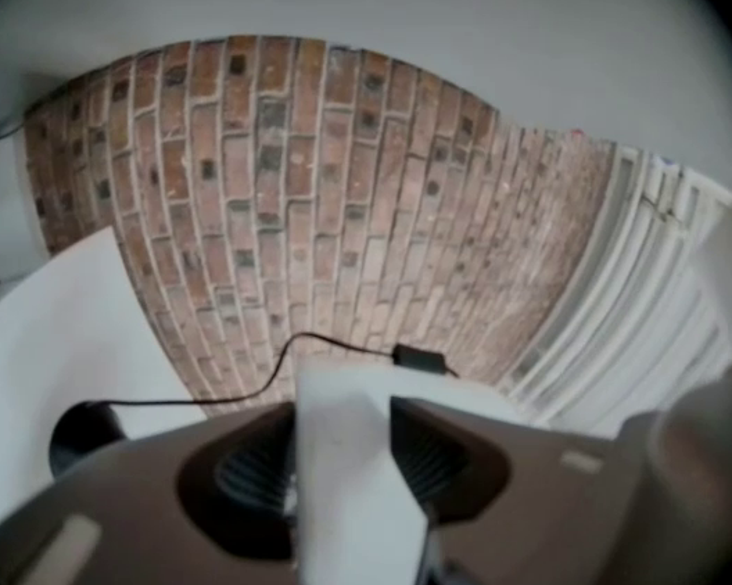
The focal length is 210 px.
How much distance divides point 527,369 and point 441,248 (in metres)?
1.325

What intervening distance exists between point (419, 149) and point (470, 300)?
1.713 ft

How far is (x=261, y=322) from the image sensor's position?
48.1 centimetres

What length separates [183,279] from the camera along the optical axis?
353 millimetres

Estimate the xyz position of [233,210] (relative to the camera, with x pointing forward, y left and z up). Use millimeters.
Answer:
(329, 244, 158)

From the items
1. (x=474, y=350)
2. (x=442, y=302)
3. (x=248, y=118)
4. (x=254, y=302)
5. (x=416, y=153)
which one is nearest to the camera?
(x=248, y=118)

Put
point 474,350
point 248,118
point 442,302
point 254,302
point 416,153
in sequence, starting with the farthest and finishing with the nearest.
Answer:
point 474,350, point 442,302, point 254,302, point 416,153, point 248,118

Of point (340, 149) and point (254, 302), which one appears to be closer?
point (340, 149)

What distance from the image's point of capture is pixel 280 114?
0.273 meters

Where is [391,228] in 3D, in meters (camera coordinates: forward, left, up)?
(0.465, -0.060, 0.146)

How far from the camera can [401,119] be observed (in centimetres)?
34.2

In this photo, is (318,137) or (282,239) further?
(282,239)

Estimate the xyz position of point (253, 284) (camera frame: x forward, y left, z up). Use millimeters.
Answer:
(423, 251, 18)

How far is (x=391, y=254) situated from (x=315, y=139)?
299 mm

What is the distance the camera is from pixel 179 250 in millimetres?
322

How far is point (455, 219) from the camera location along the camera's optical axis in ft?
1.668

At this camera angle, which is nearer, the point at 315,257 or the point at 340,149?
the point at 340,149

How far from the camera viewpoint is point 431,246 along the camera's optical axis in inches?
20.80

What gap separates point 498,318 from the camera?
0.853 m

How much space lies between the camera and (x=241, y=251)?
376 millimetres

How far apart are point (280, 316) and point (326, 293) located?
13.2cm

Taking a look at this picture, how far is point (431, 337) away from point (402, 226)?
45.2 centimetres

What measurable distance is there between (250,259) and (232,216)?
0.096 metres
